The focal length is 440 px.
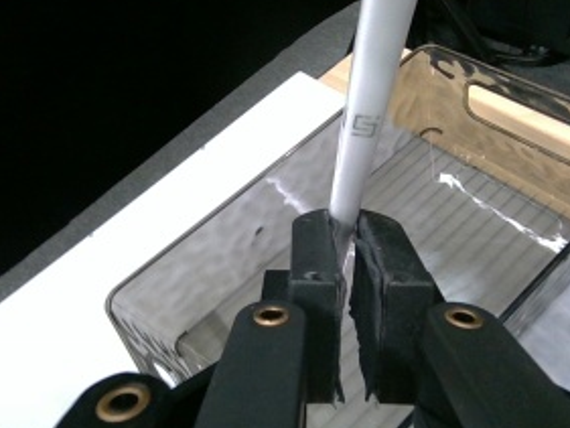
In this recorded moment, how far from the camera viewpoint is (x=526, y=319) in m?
0.21

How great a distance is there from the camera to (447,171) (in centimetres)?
31.5

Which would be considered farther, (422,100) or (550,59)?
(550,59)

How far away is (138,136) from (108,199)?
203 millimetres

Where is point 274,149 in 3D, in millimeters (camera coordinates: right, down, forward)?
(-9, -57, 385)

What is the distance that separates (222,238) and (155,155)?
42.70 inches

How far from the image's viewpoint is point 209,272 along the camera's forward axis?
28.6 centimetres

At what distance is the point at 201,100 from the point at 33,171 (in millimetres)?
476

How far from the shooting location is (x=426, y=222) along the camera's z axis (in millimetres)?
297

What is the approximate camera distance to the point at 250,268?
1.008 feet

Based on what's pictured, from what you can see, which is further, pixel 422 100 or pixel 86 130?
pixel 86 130

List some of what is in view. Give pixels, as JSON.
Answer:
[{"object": "chopstick", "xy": [374, 102]}]

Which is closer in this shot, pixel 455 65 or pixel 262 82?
pixel 455 65

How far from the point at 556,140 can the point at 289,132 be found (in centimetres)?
21.0

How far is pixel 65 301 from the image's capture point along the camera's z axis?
351mm

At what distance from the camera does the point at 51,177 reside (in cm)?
111.8

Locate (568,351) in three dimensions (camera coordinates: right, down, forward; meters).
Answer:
(0.150, 0.073, 0.227)

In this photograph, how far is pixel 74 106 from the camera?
104.5 centimetres
